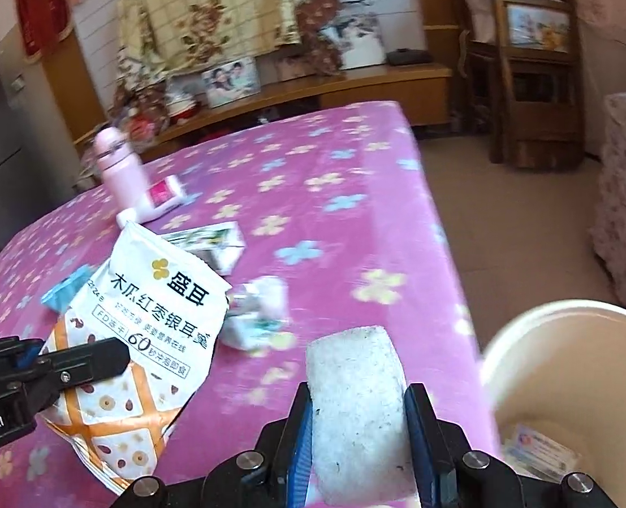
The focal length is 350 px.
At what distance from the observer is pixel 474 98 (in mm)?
1427

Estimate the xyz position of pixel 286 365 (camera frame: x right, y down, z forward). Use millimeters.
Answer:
(-19, 77, 232)

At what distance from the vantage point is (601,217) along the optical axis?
2.222 ft

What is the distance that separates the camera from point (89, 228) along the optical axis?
0.630m

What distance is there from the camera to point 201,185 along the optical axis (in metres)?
0.568

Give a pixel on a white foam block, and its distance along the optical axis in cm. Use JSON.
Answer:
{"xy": [351, 413], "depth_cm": 9.6}

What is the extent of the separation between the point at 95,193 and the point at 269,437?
101.3cm

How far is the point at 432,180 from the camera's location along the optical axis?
1274mm

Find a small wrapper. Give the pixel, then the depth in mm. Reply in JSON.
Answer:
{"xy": [538, 447], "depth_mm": 350}

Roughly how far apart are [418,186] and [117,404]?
0.357 metres

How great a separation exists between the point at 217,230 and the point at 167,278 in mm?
161

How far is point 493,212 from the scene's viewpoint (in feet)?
3.383

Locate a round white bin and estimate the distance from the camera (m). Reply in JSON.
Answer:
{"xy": [577, 303], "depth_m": 0.286}

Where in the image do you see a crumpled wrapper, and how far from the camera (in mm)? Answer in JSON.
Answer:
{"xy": [258, 312], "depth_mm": 244}

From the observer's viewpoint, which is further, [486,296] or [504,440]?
[486,296]

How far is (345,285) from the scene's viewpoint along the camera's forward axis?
281 millimetres

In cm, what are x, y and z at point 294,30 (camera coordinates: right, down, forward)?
(-10.2, -93.3, 123.5)

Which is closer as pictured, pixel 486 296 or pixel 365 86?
pixel 486 296

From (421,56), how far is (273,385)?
162.1cm

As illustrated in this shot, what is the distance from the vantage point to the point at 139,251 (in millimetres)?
176

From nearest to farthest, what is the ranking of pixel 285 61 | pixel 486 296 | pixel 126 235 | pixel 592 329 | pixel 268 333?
pixel 126 235, pixel 268 333, pixel 592 329, pixel 486 296, pixel 285 61
